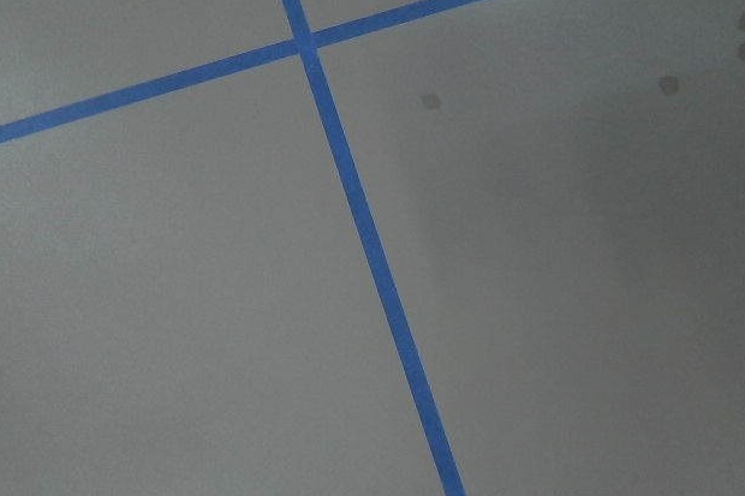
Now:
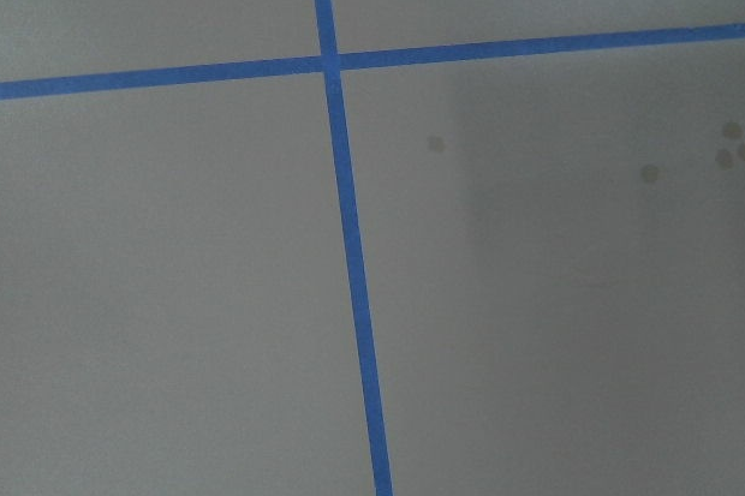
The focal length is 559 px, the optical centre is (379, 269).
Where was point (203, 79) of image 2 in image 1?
[179, 87]
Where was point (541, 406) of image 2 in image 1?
[608, 359]
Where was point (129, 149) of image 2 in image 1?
[116, 171]
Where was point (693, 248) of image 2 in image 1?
[738, 153]
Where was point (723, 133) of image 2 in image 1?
[739, 28]
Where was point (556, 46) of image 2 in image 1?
out of view
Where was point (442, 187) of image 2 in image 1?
[448, 145]
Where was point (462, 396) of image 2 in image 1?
[517, 364]
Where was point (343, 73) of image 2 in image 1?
[320, 51]
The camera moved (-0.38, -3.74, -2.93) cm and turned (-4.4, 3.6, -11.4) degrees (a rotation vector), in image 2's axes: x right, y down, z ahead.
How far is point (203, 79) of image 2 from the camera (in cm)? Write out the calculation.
In image 1: (179, 87)
Lens distortion: small
Without the rotation = (179, 87) rotated by (4.4, -3.6, 11.4) degrees = (179, -9)
Disparity in y = -9 − 79 = -88 px
Pixels from centre = -9 − 269 = -278 px
Depth = (focal length × move down − pixels from centre × move ahead) ÷ disparity = (559 × (-3.74) − (-278) × (-2.93)) ÷ (-88) = (-2090.66 − 814.54) ÷ (-88) = -2905.2 ÷ (-88) = 33.0 cm
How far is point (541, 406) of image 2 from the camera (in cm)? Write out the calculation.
In image 1: (608, 359)
Lens distortion: small
Without the rotation = (608, 359) rotated by (4.4, -3.6, 11.4) degrees = (549, 353)
Disparity in y = 353 − 406 = -53 px
Pixels from centre = 353 − 269 = 84 px
Depth = (focal length × move down − pixels from centre × move ahead) ÷ disparity = (559 × (-3.74) − 84 × (-2.93)) ÷ (-53) = (-2090.66 − (-246.12)) ÷ (-53) = -1844.54 ÷ (-53) = 34.8 cm
